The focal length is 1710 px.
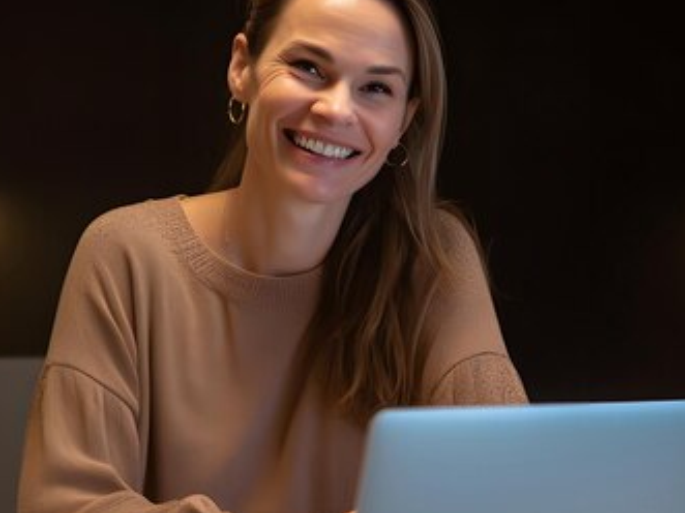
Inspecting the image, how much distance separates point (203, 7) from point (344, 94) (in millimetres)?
2045

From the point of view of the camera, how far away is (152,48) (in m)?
3.97

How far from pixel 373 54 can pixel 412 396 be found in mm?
401

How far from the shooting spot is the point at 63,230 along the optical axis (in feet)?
13.1

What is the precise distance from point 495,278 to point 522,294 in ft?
0.24

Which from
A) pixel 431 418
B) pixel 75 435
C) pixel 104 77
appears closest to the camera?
pixel 431 418

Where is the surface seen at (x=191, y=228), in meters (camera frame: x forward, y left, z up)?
(2.04, 0.18, 0.03)

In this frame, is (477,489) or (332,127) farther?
(332,127)

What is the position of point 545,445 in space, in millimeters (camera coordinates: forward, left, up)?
(1007, -119, -111)

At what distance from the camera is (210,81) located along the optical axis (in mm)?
3961

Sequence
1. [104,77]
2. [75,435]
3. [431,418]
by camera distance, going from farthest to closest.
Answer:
[104,77], [75,435], [431,418]

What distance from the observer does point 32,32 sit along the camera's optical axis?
13.1ft

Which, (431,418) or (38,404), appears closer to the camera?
(431,418)

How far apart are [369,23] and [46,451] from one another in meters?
0.64

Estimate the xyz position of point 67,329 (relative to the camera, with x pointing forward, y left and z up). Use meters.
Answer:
(1.88, 0.30, -0.08)

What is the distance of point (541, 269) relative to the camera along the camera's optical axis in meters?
3.92

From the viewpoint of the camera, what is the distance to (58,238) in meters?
3.99

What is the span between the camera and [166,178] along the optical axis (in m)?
3.96

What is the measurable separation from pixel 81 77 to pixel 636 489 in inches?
121

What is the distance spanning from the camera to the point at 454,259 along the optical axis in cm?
204

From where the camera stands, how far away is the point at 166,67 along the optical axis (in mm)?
3965

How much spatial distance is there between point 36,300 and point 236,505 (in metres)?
2.10

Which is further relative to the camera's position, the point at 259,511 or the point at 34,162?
the point at 34,162
